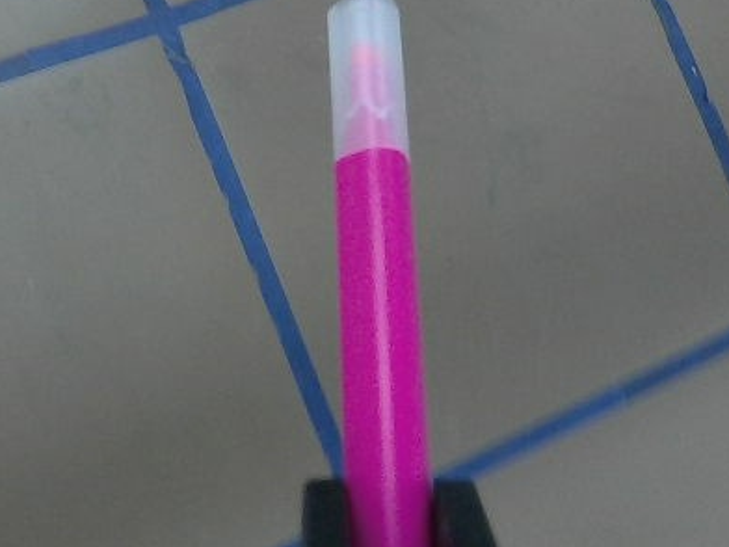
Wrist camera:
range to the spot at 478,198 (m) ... 0.413
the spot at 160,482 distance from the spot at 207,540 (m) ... 0.032
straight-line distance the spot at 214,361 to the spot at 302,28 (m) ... 0.160
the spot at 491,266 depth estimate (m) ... 0.412
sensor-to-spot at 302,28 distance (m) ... 0.401
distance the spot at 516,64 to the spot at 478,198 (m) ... 0.070
